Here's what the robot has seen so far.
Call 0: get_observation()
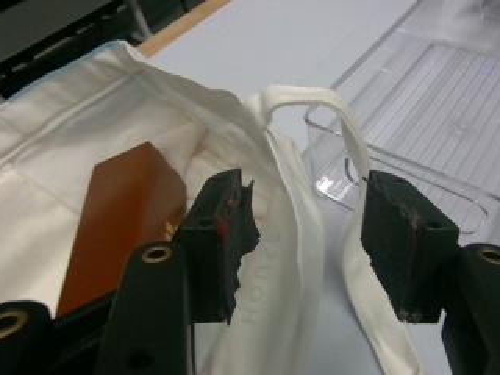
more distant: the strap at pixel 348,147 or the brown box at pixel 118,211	The brown box
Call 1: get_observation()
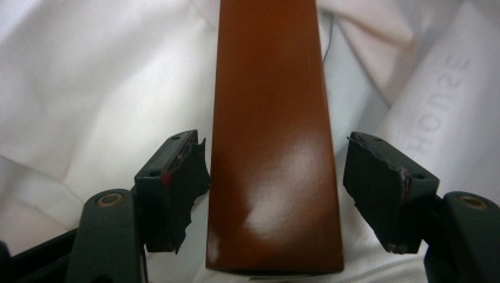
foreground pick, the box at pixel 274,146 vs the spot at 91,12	The box at pixel 274,146
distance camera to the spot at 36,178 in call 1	0.177 meters
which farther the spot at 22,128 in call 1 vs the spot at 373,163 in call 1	The spot at 22,128 in call 1
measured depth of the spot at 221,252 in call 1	0.094 meters
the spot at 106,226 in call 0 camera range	0.209 meters
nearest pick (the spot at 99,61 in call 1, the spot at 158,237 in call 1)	The spot at 158,237 in call 1
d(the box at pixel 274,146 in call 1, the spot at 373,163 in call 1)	0.039 meters
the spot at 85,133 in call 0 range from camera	0.282 meters
